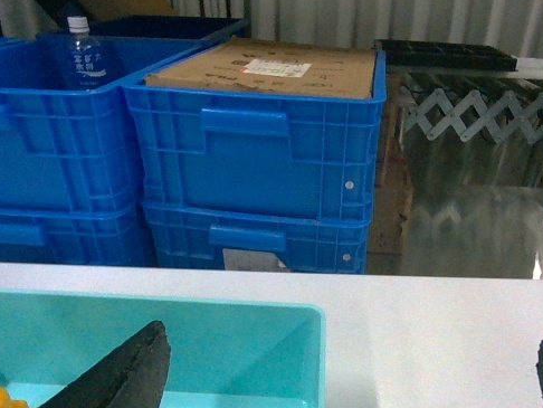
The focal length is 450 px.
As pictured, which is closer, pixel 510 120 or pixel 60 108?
pixel 60 108

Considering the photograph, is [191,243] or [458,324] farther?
[191,243]

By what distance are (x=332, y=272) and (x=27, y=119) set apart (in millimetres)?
419

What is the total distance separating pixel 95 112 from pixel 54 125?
55 mm

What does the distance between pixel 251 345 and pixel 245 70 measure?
45.8 centimetres

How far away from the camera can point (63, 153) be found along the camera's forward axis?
57.3cm

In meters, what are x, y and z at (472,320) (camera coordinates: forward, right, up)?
(0.475, 0.224, -0.130)

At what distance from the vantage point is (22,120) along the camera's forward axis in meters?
0.56

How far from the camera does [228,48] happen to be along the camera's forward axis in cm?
82.7

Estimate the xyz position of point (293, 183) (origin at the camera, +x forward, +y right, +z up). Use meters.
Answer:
(0.574, 0.028, 0.025)

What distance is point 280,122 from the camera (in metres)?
0.52

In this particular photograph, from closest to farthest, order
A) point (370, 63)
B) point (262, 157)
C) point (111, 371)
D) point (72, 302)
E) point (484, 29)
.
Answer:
point (111, 371) → point (72, 302) → point (262, 157) → point (370, 63) → point (484, 29)

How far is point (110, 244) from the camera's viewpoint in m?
0.62

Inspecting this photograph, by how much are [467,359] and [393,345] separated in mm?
74

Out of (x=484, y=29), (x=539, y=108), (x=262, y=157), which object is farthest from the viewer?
(x=484, y=29)

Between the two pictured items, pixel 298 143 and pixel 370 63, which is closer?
pixel 298 143

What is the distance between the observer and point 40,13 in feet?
4.69

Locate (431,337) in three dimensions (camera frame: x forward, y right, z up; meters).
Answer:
(0.453, 0.170, -0.141)

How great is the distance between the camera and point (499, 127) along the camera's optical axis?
1419mm

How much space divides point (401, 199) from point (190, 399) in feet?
2.46

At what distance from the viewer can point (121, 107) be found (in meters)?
0.58

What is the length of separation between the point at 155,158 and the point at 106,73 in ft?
1.22

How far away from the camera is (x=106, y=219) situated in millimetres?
602
